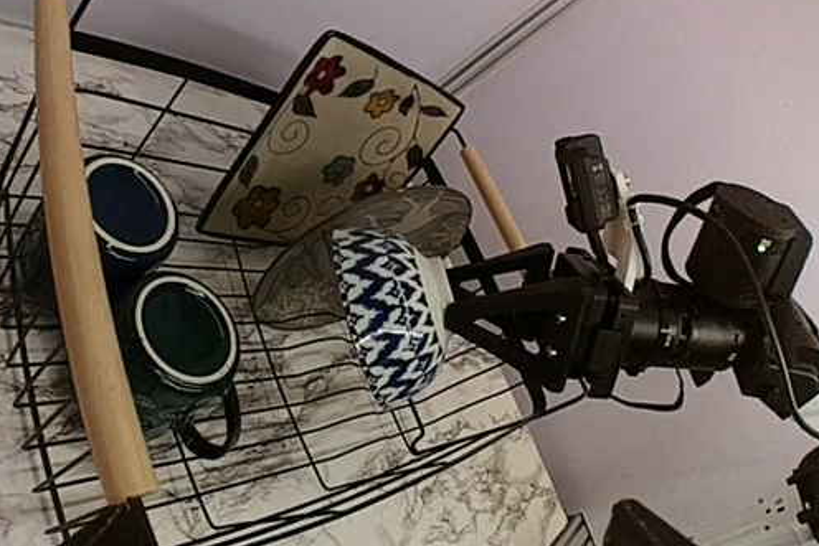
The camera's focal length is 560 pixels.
Which word, right or left, makes 'the mug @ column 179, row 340 is not to the ___ of the gripper' false from the camera's view? Return JSON.
Answer:
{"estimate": "left"}
Starting at the middle of the photo, does the path to the mug head towards or away from the left border? Return JSON.
Answer:
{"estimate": "towards"}
